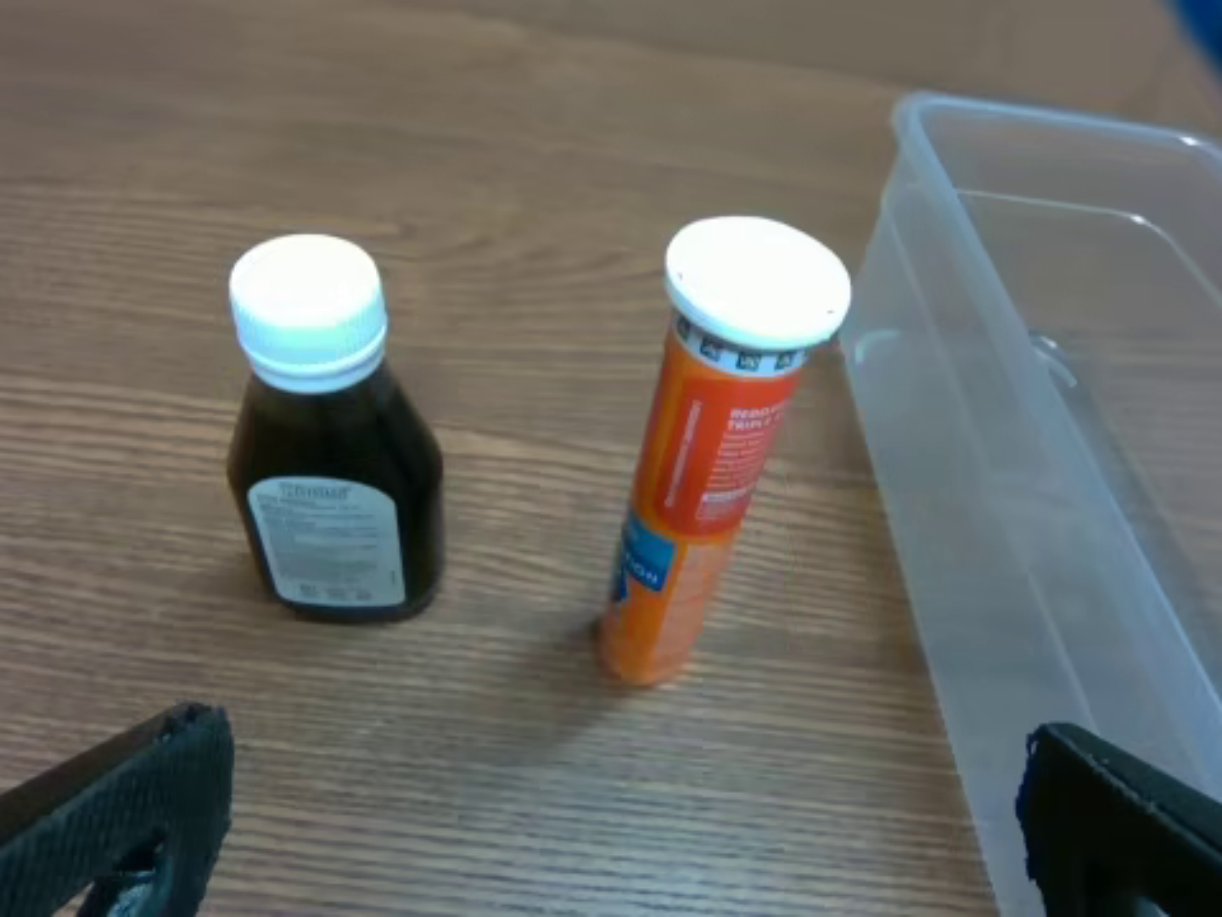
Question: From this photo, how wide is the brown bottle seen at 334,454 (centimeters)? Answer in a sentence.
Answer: It's about 4.2 centimetres across.

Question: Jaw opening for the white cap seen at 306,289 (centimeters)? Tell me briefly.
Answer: 2.9 centimetres, roughly.

